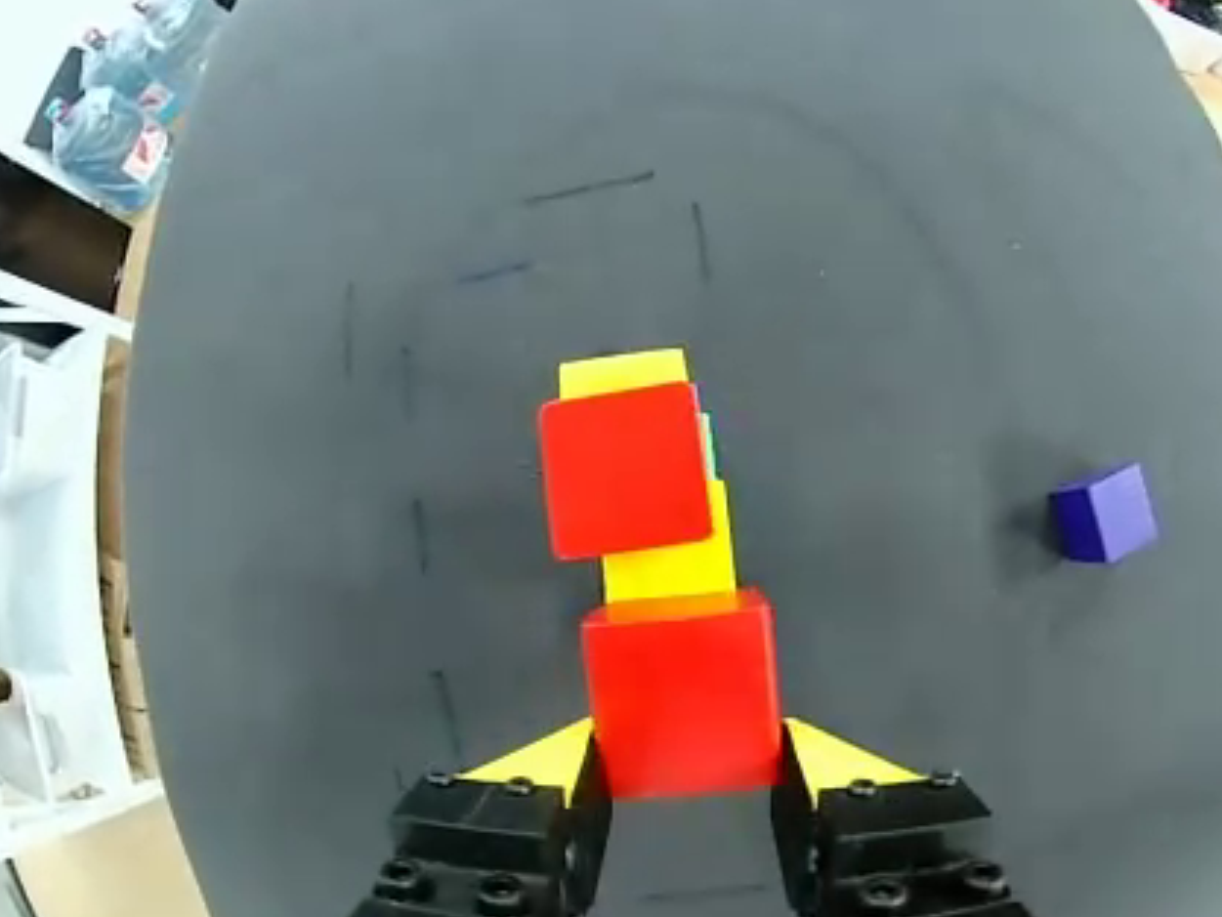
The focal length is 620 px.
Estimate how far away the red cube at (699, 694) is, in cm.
10.2
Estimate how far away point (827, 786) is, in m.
0.079
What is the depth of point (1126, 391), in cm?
22.4
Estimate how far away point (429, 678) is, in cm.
23.0
